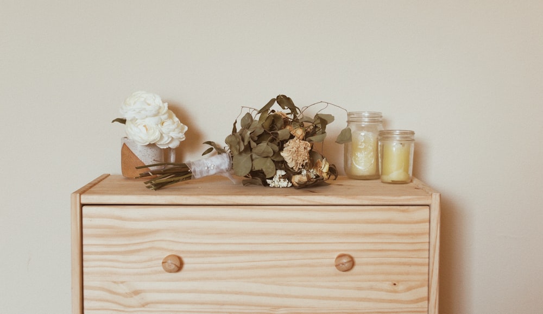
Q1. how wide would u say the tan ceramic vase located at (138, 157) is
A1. 0.08 m.

